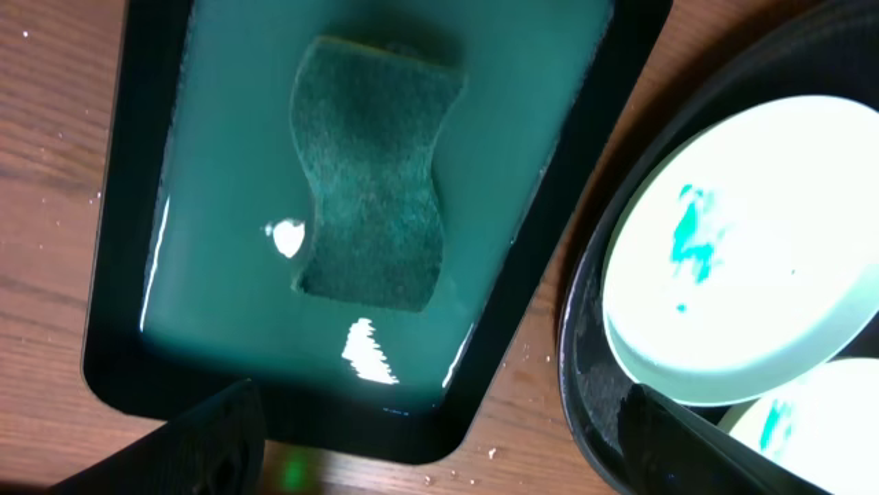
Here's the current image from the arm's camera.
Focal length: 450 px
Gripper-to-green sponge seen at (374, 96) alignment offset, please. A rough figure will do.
3 centimetres to the left and 5 centimetres up

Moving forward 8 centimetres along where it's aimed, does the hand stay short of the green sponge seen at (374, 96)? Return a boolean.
true

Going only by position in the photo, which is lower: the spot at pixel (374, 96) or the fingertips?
the fingertips

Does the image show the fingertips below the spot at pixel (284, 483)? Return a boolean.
false

